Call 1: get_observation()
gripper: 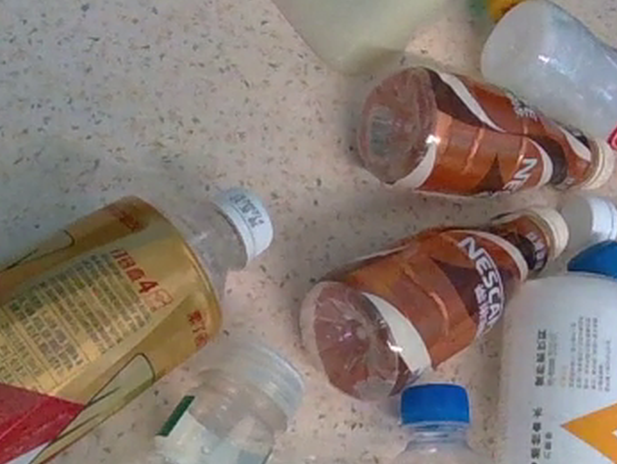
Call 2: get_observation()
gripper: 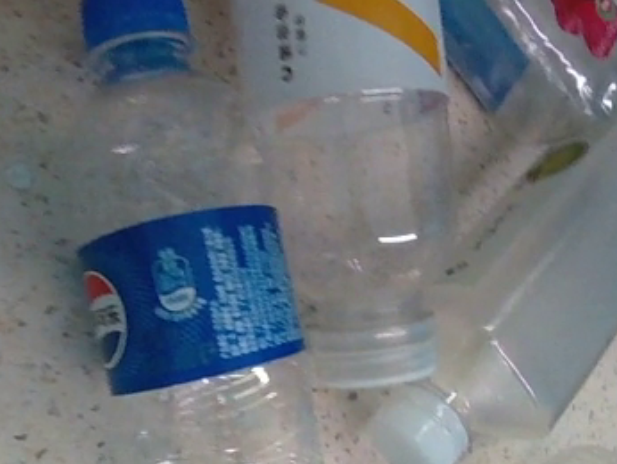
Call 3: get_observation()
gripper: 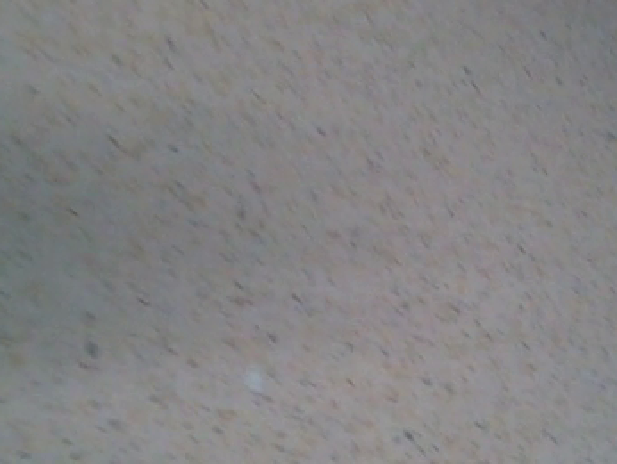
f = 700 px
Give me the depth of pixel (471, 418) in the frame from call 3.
30.9 cm.
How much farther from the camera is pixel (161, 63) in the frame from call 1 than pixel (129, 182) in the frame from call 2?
15.7 cm.
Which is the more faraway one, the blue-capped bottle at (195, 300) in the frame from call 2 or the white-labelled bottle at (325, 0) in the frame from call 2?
The white-labelled bottle.
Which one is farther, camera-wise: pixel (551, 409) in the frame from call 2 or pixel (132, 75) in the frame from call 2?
Pixel (551, 409) in the frame from call 2.
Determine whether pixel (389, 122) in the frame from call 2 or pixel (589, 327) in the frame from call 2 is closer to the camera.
Pixel (389, 122) in the frame from call 2.
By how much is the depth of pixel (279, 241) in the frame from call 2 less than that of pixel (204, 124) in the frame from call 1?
14.3 cm.
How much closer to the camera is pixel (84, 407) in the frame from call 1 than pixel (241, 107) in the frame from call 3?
9.8 cm.
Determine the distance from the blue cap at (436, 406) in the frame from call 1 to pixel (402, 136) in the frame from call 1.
12.5 cm.
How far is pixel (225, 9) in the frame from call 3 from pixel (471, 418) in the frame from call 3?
22.0 cm.
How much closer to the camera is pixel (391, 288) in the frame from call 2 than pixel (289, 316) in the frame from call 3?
7.1 cm.
